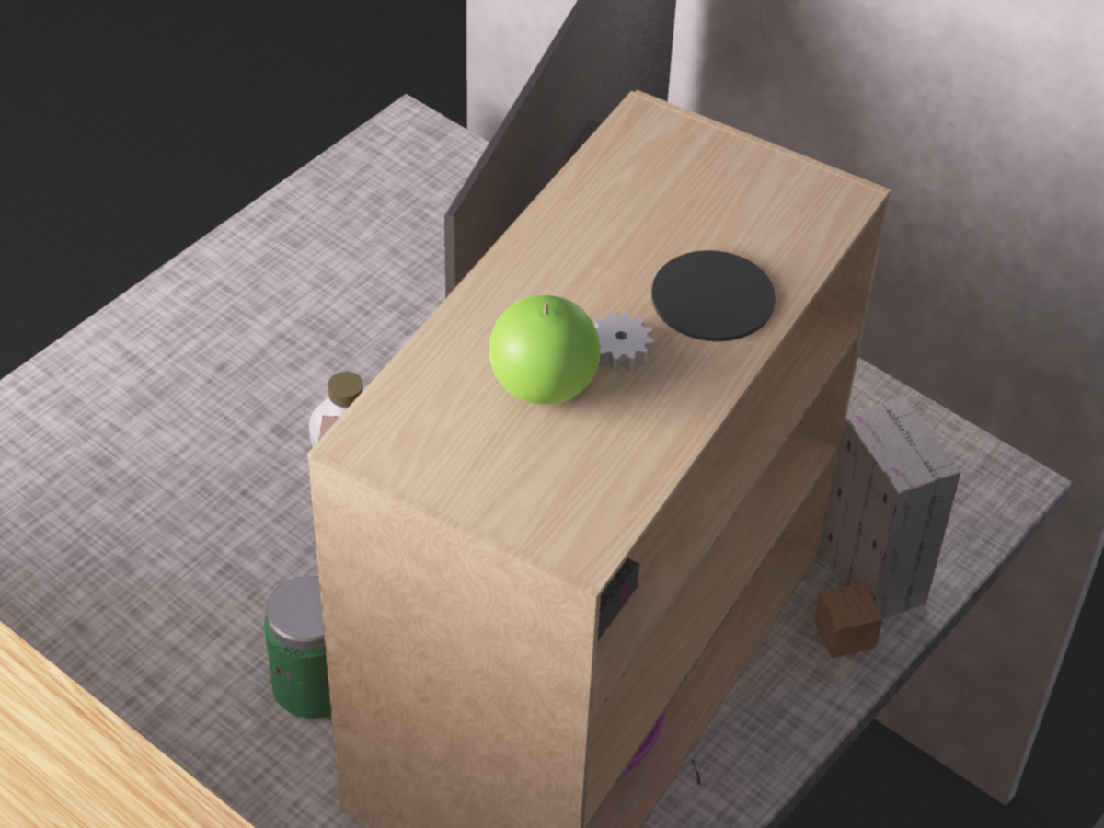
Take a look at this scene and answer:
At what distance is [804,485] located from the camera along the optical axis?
174.6cm

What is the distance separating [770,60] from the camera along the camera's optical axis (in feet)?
6.767

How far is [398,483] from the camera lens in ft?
4.469

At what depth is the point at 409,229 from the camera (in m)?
2.157

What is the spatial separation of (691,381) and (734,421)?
0.177 m

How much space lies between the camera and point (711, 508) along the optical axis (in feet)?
5.057

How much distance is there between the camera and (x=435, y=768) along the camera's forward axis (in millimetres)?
1567

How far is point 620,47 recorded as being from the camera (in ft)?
6.177

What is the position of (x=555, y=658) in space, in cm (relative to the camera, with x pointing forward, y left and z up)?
(137.7, -0.2, -16.0)

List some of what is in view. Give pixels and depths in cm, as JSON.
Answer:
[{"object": "gear", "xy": [624, 341], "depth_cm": 143.5}, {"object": "jar", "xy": [298, 648], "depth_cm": 168.2}]

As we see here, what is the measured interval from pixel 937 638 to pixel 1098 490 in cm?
35.9

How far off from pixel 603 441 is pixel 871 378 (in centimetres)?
70.2

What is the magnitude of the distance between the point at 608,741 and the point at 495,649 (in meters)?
0.202

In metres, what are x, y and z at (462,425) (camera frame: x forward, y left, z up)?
(1.397, 0.060, -0.008)

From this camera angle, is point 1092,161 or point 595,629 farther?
point 1092,161

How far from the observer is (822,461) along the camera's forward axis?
176.4cm

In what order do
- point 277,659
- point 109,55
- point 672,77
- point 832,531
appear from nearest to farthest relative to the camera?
1. point 277,659
2. point 832,531
3. point 672,77
4. point 109,55
